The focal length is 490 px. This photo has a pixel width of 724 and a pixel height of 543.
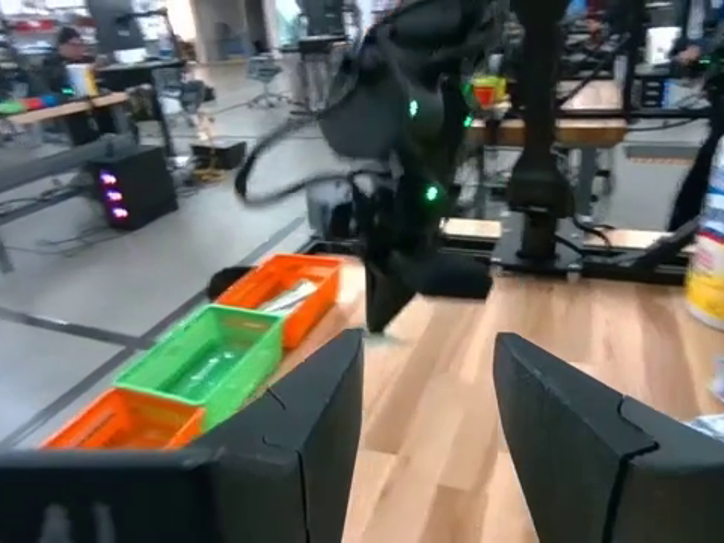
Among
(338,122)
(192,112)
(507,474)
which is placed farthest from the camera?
(192,112)

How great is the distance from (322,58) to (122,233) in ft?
11.110

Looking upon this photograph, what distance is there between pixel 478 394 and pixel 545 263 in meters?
0.278

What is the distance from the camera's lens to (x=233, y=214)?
356.6 centimetres

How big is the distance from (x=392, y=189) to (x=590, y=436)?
1.043ft

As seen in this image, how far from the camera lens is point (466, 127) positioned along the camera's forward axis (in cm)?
36.9

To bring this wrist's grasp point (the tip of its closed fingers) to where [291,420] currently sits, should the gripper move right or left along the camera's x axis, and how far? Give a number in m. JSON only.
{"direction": "left", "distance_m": 0.026}

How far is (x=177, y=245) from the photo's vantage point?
10.451ft

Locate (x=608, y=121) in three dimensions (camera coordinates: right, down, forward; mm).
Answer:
(801, -488, 1538)

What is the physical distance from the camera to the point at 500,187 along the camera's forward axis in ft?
9.007

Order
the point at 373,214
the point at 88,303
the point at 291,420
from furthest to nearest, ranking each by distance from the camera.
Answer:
the point at 88,303 > the point at 373,214 > the point at 291,420

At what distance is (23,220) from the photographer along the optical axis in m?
3.730

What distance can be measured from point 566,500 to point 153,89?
4443 millimetres

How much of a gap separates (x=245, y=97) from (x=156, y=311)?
168.13 inches

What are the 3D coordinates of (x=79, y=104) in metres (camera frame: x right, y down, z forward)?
(-1.852, -1.093, 3.311)

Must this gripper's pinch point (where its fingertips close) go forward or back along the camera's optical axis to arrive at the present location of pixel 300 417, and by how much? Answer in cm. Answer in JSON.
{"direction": "back", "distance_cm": 4.1}

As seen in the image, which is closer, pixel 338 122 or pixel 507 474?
pixel 338 122

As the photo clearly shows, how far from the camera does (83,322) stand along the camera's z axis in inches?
96.33

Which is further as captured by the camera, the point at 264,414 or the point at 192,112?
the point at 192,112

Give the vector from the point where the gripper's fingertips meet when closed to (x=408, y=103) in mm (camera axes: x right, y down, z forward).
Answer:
(11, -122, 187)

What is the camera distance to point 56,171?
10.751 feet

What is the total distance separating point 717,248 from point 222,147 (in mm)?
4500

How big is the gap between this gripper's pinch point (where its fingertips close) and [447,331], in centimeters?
50.7

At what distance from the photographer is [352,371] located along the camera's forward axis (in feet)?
0.285

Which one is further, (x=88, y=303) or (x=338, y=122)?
(x=88, y=303)

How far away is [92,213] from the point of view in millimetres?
3788

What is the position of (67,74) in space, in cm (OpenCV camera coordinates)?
(-201.3, -134.6, 345.5)
